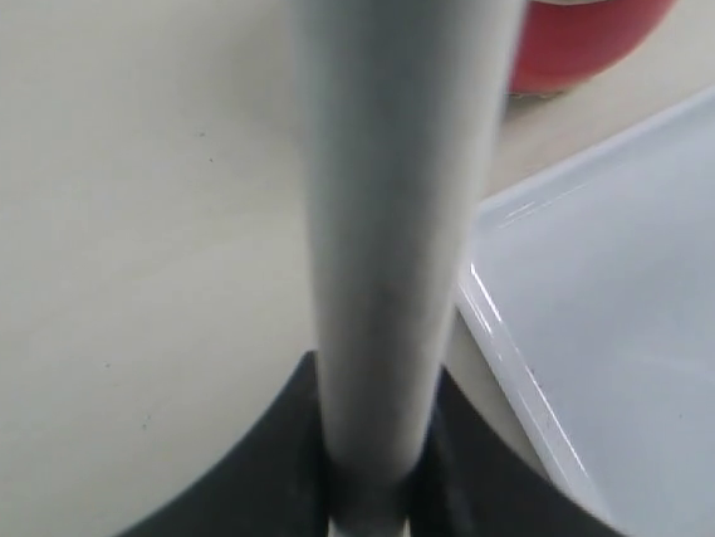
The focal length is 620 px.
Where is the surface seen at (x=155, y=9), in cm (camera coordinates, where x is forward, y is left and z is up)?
(36.6, 12.0, 15.4)

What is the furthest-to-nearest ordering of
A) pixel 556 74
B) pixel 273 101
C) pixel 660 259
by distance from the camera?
pixel 273 101, pixel 660 259, pixel 556 74

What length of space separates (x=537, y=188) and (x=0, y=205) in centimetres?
29.3

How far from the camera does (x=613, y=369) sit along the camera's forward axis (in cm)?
30.7

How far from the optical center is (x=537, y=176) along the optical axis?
0.325 metres

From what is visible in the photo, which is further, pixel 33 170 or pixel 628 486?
pixel 33 170

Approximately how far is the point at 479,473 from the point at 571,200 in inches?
10.72

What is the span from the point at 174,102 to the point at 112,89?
0.123ft

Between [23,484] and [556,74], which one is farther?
[23,484]

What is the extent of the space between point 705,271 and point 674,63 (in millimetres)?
117

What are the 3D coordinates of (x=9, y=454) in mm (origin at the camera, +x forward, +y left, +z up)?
(321, 173, -92)

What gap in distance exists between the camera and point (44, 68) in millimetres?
363

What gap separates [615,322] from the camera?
31.1 cm

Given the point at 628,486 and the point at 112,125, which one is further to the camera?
the point at 112,125

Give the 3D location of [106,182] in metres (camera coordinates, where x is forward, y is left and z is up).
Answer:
(0.346, 0.139, 0.048)

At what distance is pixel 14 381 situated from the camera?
328 mm

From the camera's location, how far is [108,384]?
0.324 metres

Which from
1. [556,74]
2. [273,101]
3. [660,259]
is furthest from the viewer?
[273,101]

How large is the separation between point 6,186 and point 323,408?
1.066ft

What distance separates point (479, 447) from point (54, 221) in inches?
12.60

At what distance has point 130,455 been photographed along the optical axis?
1.039 feet

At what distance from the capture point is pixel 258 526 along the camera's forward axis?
0.065 m

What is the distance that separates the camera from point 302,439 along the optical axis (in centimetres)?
8.5
